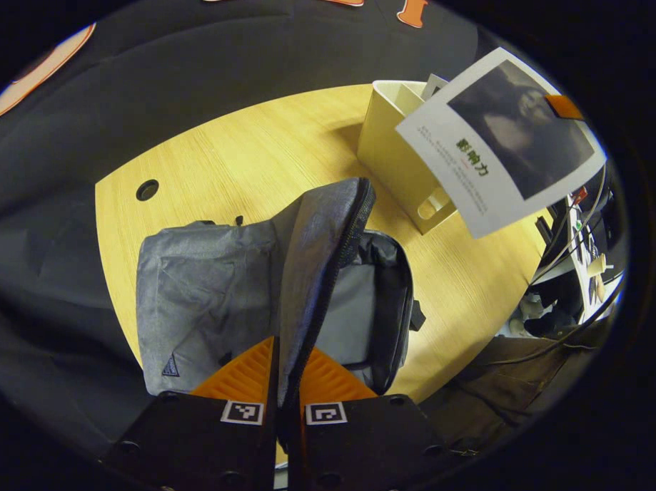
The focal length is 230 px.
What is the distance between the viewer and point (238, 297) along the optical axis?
0.266 meters

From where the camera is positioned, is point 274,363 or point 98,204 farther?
point 98,204

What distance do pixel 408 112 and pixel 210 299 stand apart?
0.457 metres

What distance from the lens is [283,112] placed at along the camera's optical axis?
1.426 feet

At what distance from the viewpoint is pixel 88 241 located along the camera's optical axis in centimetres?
29.7

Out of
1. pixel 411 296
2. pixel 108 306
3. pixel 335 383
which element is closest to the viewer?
pixel 335 383

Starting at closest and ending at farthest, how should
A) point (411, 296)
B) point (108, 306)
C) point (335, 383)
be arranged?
point (335, 383)
point (411, 296)
point (108, 306)

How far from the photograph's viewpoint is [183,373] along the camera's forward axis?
206 mm

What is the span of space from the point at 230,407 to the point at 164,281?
0.270 metres

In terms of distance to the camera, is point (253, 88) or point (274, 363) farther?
point (253, 88)

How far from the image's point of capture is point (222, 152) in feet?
1.223

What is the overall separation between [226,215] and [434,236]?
356 millimetres

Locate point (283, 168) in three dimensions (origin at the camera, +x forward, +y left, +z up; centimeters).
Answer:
(37.5, 7.5, 15.6)

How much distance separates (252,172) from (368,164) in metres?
0.213

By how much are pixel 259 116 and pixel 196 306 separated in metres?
0.463

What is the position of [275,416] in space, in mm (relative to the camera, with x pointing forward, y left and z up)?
(61, 15, -75)

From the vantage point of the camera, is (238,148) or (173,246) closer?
(173,246)

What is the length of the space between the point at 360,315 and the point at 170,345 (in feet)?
0.853

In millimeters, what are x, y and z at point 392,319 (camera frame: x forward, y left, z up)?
(260, -83, -102)

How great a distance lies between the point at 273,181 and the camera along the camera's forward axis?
36.2cm

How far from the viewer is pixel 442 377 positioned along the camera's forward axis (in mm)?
291

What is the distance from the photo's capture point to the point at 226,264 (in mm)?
278

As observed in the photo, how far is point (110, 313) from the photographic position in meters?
0.338
